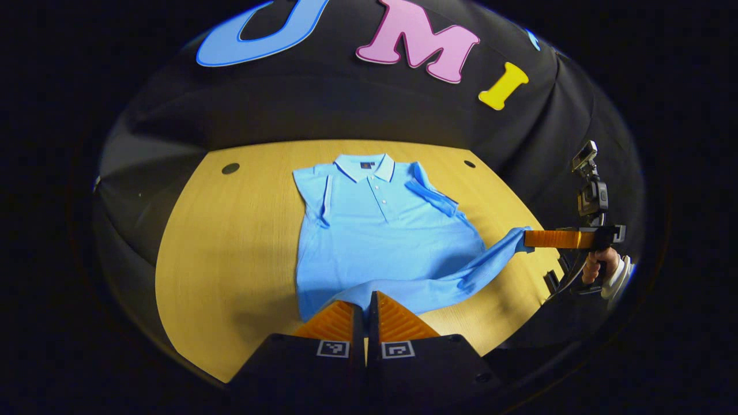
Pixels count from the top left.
<question>Measure the spot at 463,334 to the shirt seen at 380,230, straight line. Roughly is fine.</question>
<answer>27 cm</answer>
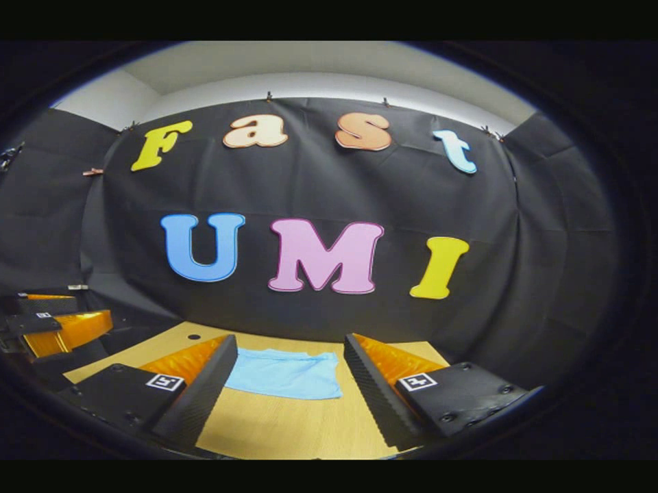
<question>Measure the spot at 477,281 to the spot at 168,210, straight line. Roughly is fine.</question>
<answer>126 cm</answer>
